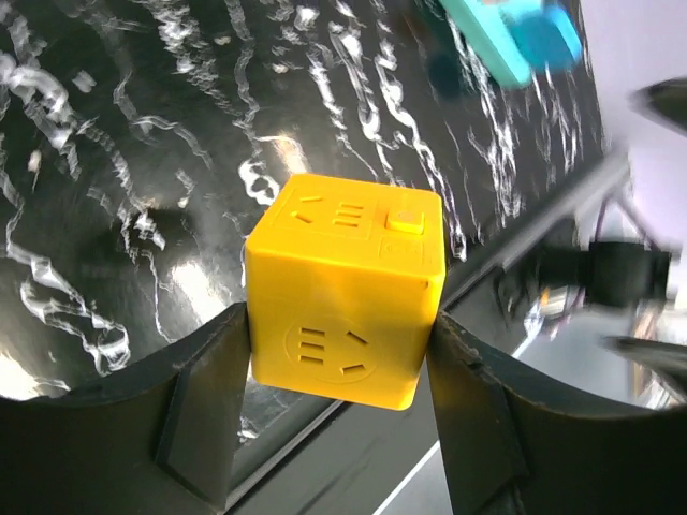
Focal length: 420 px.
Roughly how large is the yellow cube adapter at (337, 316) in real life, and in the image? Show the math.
Real size ≈ 7.6 cm
Endpoints: (326, 396), (356, 181)
Size in pixels = √((356 − 326)² + (396 − 181)²) = 217 px
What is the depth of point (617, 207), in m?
0.696
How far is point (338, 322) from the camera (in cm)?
12.6
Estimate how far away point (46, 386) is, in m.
0.264
